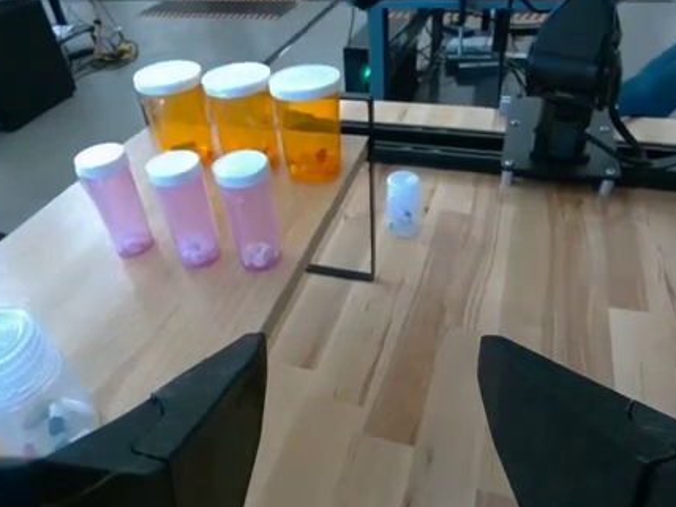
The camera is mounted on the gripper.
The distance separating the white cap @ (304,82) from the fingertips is 0.248 metres.
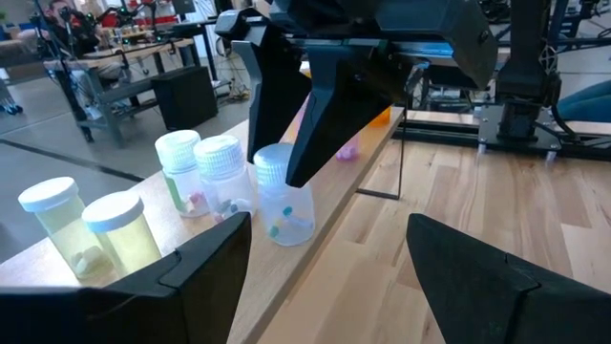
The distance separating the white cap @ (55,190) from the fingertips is 0.164 metres.
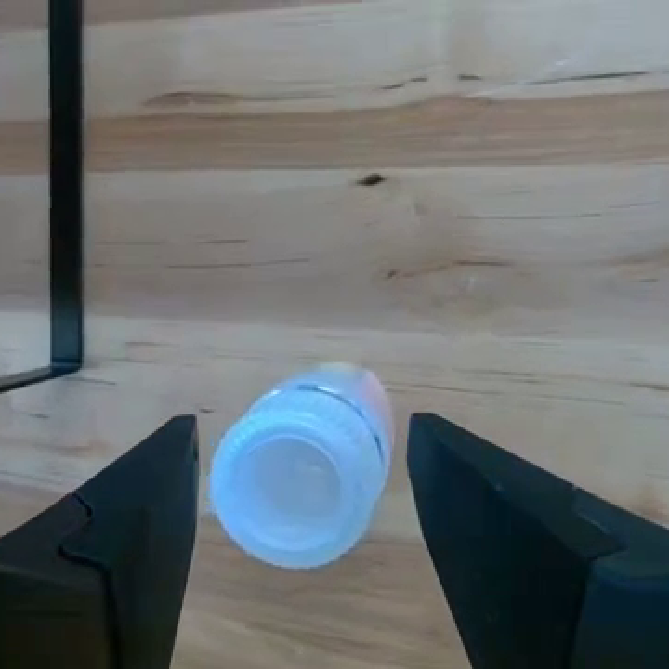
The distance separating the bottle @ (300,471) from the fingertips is 0.008 metres.
